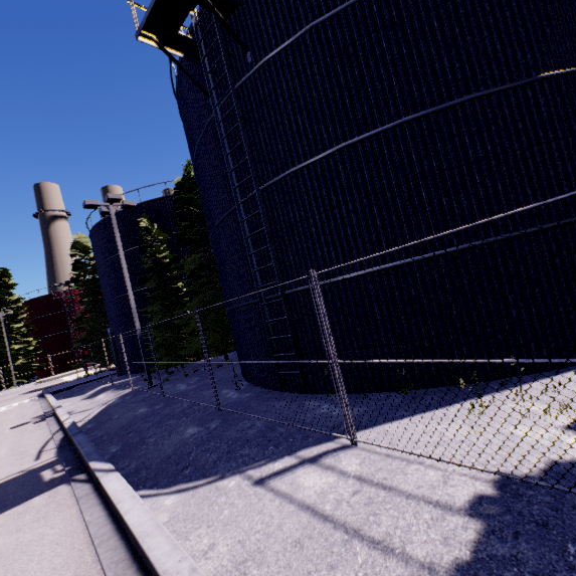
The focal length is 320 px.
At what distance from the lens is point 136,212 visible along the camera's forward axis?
23.9 metres

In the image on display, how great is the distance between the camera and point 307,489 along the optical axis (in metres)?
4.92

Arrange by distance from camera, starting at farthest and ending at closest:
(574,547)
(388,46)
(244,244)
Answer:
(244,244) → (388,46) → (574,547)

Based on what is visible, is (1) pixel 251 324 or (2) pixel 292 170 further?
(1) pixel 251 324

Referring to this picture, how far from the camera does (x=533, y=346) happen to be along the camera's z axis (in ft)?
22.0

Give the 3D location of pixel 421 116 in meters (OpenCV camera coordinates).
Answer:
(2.98, -3.83, 7.11)

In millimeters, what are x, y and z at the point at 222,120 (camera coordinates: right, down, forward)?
(-1932, -4982, 9537)

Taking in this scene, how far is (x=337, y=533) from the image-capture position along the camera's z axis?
13.0ft

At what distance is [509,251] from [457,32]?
16.0ft

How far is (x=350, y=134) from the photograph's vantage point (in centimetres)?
769

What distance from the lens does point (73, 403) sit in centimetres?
1992

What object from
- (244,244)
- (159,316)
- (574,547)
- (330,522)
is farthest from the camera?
(159,316)

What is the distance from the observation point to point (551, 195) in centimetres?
671

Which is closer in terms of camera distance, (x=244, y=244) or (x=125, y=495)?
(x=125, y=495)

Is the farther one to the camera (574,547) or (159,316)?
(159,316)

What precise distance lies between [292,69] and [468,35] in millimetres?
4058

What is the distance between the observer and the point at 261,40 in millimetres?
8639

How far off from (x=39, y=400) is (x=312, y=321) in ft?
80.6

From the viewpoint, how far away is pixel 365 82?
295 inches

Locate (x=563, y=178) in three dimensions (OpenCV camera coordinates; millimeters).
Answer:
(5800, -2308, 6692)

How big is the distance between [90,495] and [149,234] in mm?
17830

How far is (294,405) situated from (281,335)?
206 cm

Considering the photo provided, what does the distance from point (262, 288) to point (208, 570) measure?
271 inches
